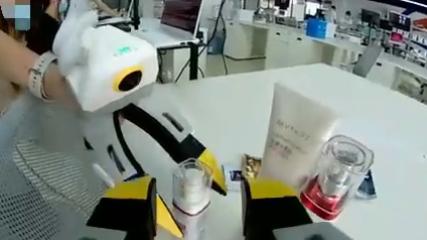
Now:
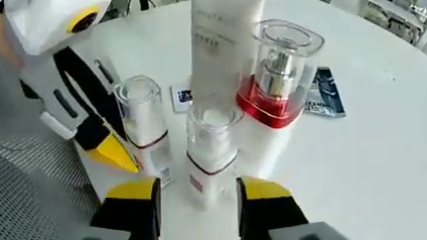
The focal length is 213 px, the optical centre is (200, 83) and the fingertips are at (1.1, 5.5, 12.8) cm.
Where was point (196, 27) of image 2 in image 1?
[273, 134]
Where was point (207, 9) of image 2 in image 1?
[286, 121]
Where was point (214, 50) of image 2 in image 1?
[285, 154]
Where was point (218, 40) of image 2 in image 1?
[292, 149]
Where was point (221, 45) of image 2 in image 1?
[293, 153]
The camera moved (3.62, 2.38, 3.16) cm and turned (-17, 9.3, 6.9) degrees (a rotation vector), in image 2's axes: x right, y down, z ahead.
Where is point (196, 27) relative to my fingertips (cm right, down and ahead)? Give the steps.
Match in image 1: (273, 134)
Lens distortion: too large to triangulate
Depth ~ 14.6 cm
Right of the camera = (x - centre x) * depth / focal length = (196 - 200) * 14.6 / 213 = -0.3 cm
Down from the camera = (y - centre y) * depth / focal length = (27 - 83) * 14.6 / 213 = -3.8 cm
From the fingertips = (right, down, depth) - fingertips = (-0.3, -3.8, 14.6) - (1.1, 5.5, 12.8) = (-1.4, -9.3, 1.8) cm
Would closing now pinch that exact spot? no
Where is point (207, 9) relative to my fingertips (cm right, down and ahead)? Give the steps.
Match in image 1: (286, 121)
Lens distortion: too large to triangulate
Depth ~ 13.3 cm
Right of the camera ~ 0.5 cm
Down from the camera ~ -4.8 cm
From the fingertips = (right, down, depth) - fingertips = (0.5, -4.8, 13.3) - (1.1, 5.5, 12.8) = (-0.6, -10.3, 0.5) cm
Would closing now pinch that exact spot? no
